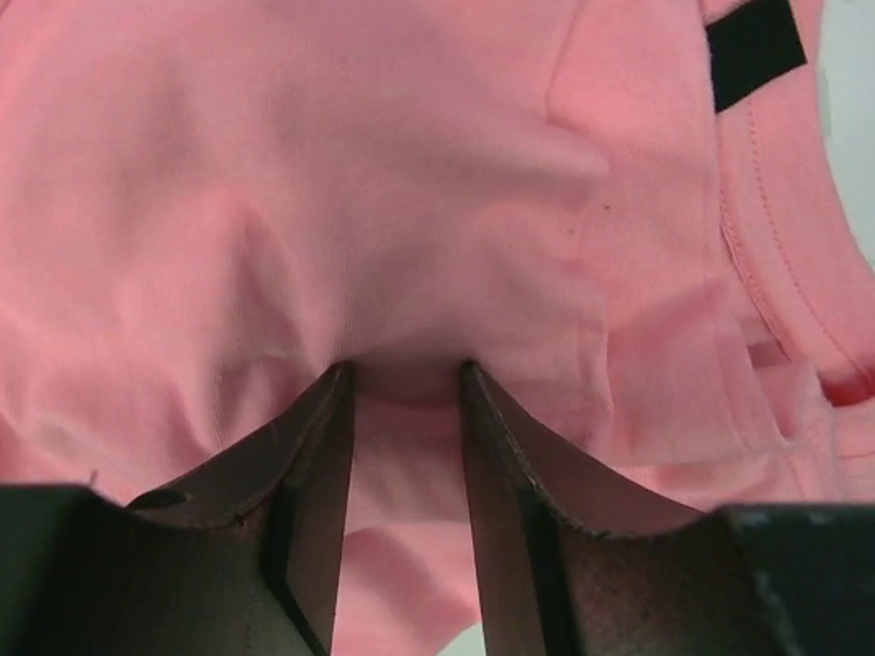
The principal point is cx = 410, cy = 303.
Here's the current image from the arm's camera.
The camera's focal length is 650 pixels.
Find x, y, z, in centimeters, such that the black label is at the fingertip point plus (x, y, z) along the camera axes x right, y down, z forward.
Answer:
(6.4, -6.5, -3.4)
